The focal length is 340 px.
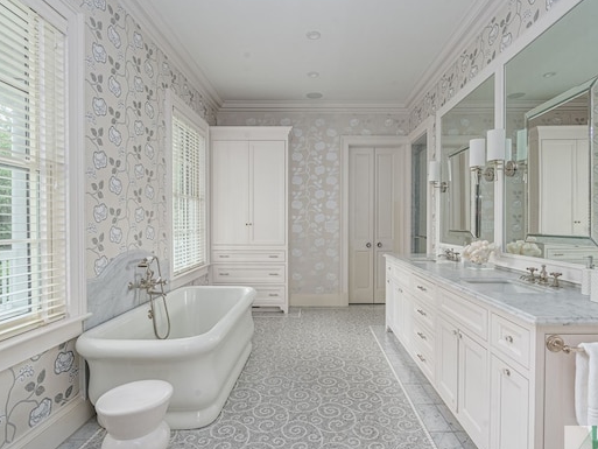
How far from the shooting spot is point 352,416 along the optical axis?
2061 millimetres

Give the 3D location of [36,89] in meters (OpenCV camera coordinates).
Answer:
(-1.34, -0.69, 1.78)

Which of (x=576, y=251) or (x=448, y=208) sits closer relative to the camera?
(x=576, y=251)

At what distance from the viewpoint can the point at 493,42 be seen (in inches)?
97.8

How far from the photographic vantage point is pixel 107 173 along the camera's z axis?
229cm

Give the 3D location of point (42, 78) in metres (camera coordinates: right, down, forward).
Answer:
(-1.32, -0.75, 1.80)

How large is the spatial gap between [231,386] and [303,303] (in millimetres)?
2535

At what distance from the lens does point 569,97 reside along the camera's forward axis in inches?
68.4

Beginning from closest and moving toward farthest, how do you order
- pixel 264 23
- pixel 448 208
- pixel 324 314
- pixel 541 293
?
pixel 541 293
pixel 264 23
pixel 448 208
pixel 324 314

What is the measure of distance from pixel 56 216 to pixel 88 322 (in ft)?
2.20

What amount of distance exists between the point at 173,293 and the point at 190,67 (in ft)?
7.69

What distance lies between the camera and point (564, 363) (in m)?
1.17

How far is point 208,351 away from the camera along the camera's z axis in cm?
188

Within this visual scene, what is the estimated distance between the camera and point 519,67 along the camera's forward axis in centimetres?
217

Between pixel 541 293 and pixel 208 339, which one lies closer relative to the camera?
pixel 541 293

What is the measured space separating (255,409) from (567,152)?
93.1 inches

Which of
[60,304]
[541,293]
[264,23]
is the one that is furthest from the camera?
[264,23]

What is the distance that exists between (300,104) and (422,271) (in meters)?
3.18

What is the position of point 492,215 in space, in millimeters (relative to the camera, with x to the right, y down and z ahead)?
(1458, -71, 2488)

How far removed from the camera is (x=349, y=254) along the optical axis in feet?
16.2

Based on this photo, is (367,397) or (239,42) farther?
(239,42)

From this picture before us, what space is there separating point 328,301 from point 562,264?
3.32 meters

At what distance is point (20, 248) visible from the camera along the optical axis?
1724 mm
